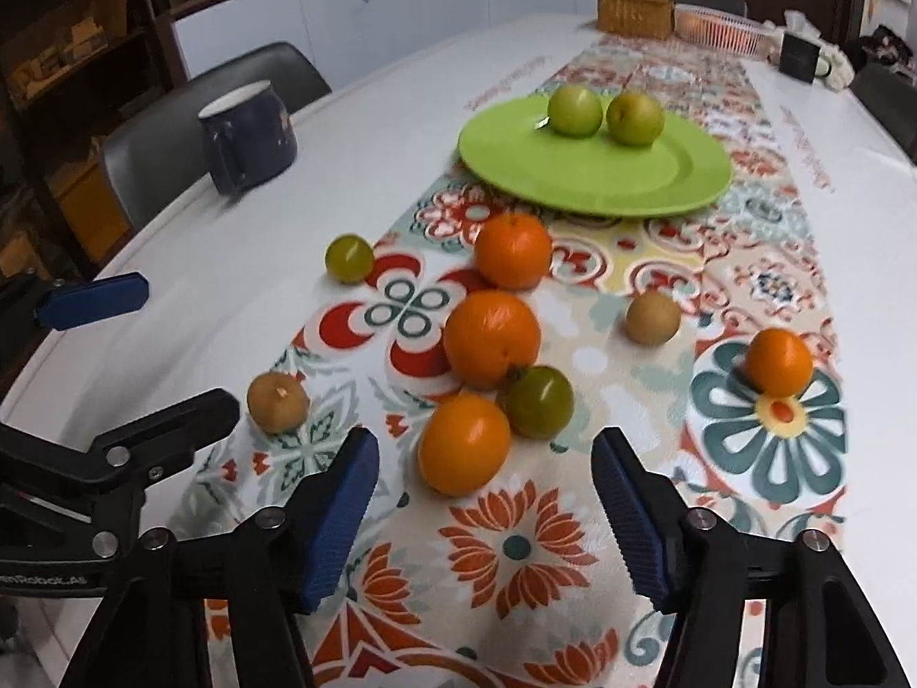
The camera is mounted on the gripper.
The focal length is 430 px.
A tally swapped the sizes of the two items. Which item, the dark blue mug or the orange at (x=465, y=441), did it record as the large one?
the orange
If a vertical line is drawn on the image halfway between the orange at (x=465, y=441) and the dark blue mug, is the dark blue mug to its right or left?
left
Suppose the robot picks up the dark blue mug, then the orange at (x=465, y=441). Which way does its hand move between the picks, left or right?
right
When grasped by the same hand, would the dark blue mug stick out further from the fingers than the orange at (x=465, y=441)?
yes
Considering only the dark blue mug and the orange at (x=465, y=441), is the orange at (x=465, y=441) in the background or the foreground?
the foreground
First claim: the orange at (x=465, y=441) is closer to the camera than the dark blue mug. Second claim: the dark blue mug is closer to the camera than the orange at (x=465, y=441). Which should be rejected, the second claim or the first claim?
the second claim
